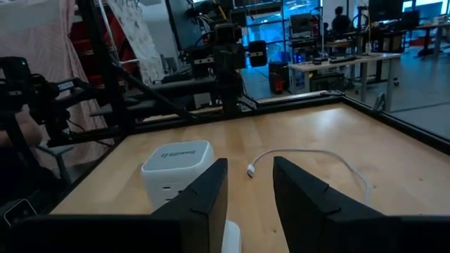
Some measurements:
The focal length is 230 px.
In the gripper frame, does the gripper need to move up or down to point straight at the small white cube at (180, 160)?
down

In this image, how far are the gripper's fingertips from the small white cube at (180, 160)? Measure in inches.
4.4 in

